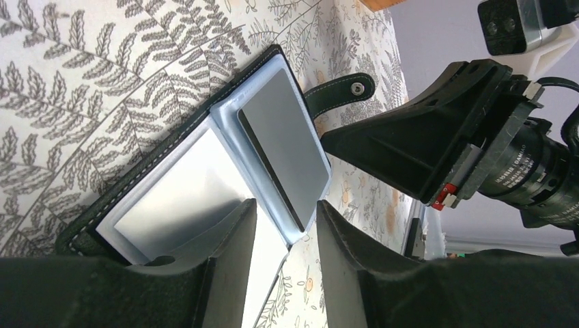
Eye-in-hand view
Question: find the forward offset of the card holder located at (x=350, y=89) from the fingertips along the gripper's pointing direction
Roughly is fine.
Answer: Around 9 centimetres.

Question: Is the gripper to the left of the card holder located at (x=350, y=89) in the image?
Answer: Yep.

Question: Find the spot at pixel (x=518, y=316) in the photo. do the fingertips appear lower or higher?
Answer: Higher.

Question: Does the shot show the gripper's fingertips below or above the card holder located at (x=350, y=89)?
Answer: Below.

